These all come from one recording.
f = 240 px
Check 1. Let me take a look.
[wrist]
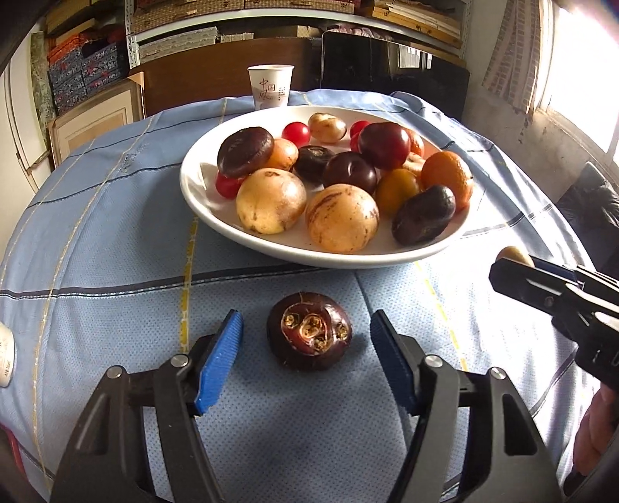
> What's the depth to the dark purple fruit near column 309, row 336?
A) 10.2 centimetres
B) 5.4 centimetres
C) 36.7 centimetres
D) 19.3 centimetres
A
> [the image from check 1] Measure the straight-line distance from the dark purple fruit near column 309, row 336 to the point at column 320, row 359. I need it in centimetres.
1.2 centimetres
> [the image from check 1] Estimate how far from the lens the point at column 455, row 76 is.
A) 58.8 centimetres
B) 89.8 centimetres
B
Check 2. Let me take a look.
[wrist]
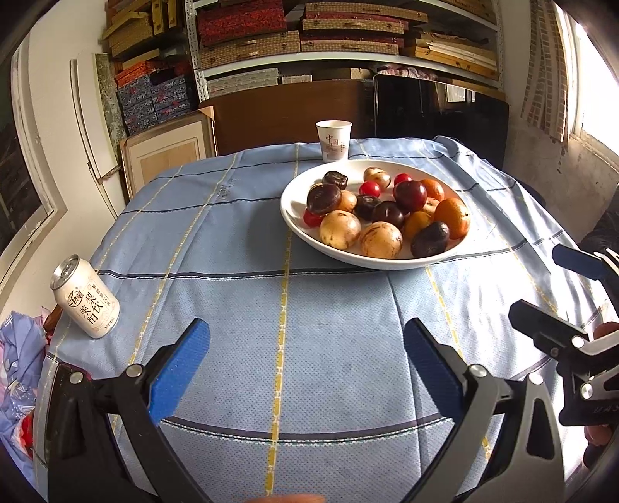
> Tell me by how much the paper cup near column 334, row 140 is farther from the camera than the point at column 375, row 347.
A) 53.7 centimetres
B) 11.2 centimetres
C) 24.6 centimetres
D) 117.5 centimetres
C
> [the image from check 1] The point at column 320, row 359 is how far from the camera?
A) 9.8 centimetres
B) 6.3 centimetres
A
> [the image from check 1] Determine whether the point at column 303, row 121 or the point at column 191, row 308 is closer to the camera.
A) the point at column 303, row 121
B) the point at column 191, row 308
B
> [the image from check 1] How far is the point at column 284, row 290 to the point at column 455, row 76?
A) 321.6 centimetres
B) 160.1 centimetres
B
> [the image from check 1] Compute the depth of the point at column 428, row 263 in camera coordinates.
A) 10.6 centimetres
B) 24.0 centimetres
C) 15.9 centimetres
C
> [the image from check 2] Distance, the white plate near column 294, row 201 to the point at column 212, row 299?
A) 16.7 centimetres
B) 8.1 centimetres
A
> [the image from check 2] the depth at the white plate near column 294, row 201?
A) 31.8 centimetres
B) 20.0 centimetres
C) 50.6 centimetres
A
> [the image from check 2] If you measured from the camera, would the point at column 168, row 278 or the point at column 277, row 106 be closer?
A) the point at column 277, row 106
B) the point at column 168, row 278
B
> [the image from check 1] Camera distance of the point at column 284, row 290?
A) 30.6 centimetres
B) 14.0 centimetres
B
